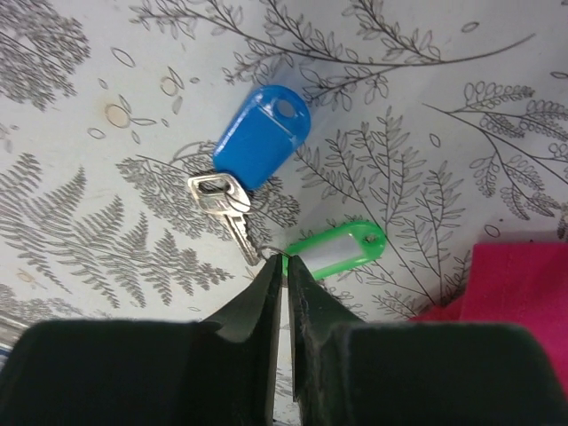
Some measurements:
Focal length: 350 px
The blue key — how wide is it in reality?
I'd put it at 0.9 inches.
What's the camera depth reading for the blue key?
4.5 inches, roughly.
